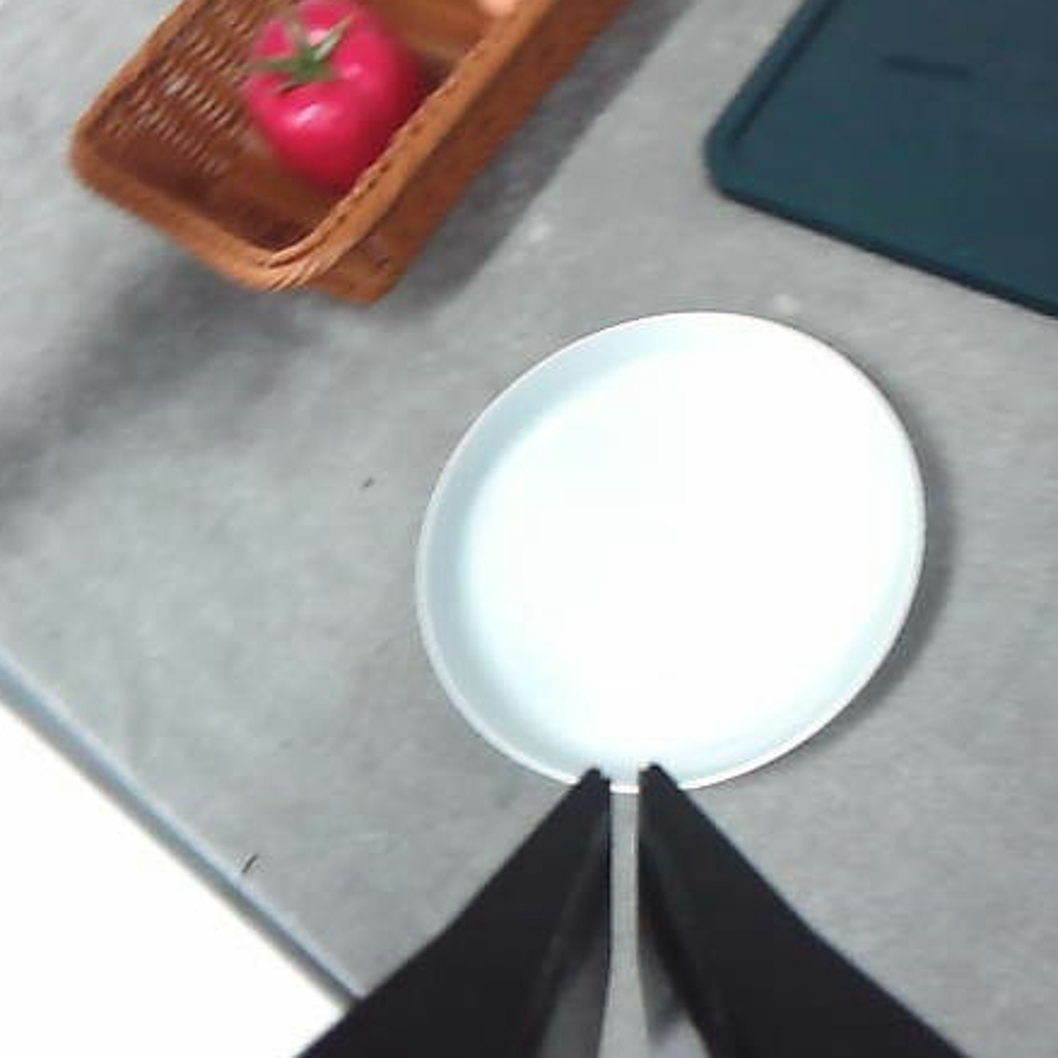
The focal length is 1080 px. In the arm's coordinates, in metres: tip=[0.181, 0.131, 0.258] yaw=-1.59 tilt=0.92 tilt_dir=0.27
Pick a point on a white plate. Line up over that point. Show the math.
White plate: pixel (678, 526)
Where the gripper would land: (897, 1009)
Offset right in the image ≈ -0.059 m
Offset up in the image ≈ 0.164 m
Image right, in the arm's axes = (cos(yaw), sin(yaw)) = (cos(-1.59), sin(-1.59)) = (-0.019, -1.000)
Image up, in the arm's axes = (-sin(yaw), cos(yaw)) = (1.000, -0.019)
Move = offset right * image right + offset up * image up = -0.059 * (-0.019, -1.000) + 0.164 * (1.000, -0.019) = (0.165, 0.056) m
Goal = tip + move = (0.181, 0.131) + (0.165, 0.056) = (0.346, 0.187) m
Distance to move = sqrt(0.165^2 + 0.056^2) = 0.174 m
Lined up before moving (within 0.02 m)? 0.174 >= 0.02, so no
